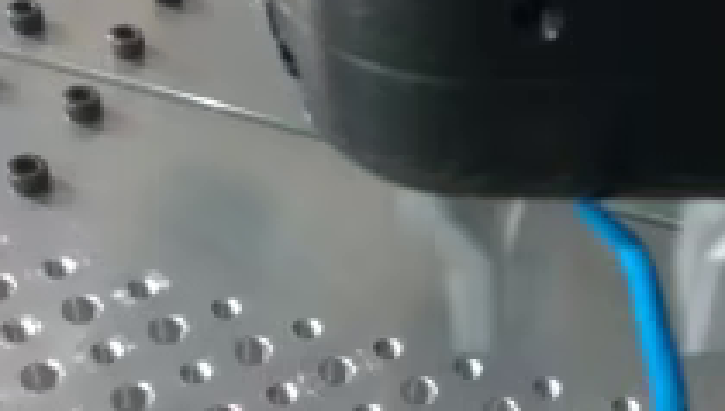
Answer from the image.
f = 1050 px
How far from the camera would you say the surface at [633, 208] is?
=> From the lens, the surface at [633, 208] is about 11.9 inches away.
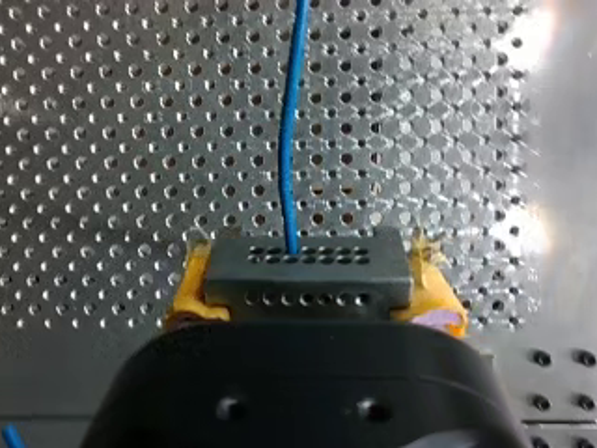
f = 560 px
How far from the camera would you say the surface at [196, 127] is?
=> From the lens, the surface at [196, 127] is about 15.9 inches away.
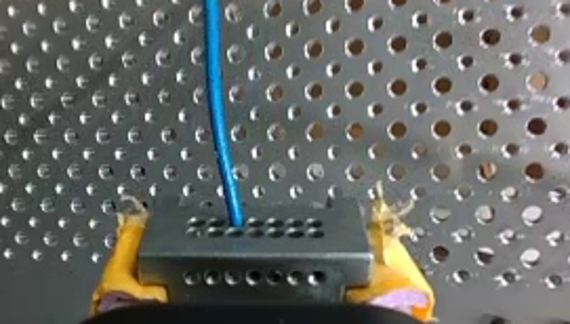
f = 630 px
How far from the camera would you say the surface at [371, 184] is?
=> From the lens, the surface at [371, 184] is about 13.0 inches away.
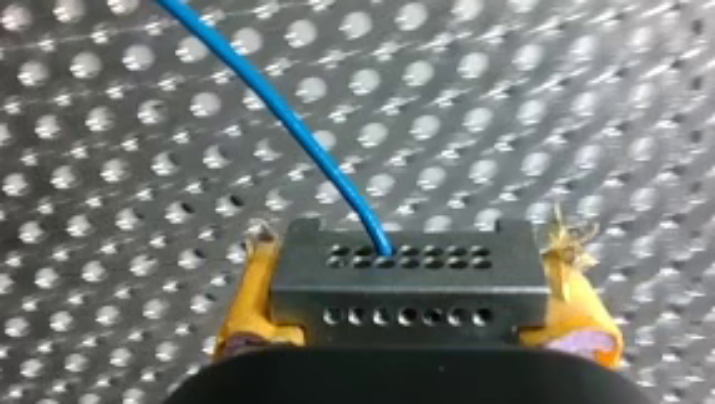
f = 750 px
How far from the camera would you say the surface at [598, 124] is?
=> From the lens, the surface at [598, 124] is about 11.3 inches away.
